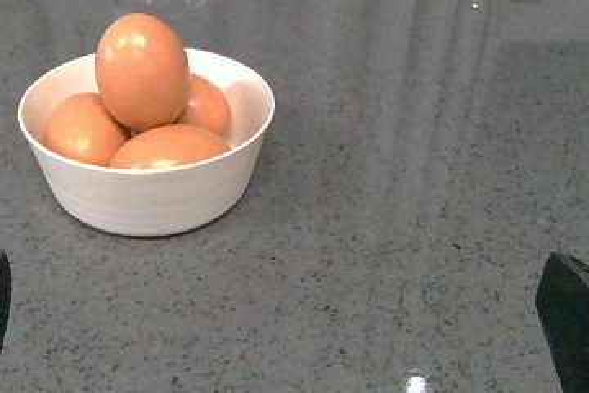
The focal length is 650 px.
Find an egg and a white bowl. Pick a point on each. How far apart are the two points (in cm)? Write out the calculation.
Egg: at (141, 59), depth ≈ 28.0 cm
White bowl: at (141, 203), depth ≈ 27.1 cm
Difference in the image plane ≈ 6.1 cm
Depth difference = 28.0 - 27.1 = 0.9 cm
Straight-line distance = √(difference in the image plane² + depth difference²) = √(6.1² + 0.9²) = 6.2 cm
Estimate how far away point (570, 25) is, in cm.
51.5
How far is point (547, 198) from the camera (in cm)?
32.1
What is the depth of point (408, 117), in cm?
38.8
